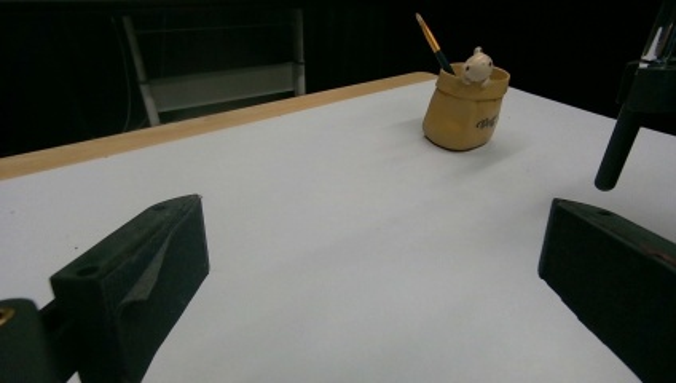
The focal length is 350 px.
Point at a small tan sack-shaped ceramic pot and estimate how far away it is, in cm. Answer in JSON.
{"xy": [463, 109], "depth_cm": 35.8}
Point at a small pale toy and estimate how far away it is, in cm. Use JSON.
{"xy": [477, 67], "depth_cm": 32.8}
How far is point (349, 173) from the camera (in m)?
0.343
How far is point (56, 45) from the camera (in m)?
1.247
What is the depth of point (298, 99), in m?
0.558
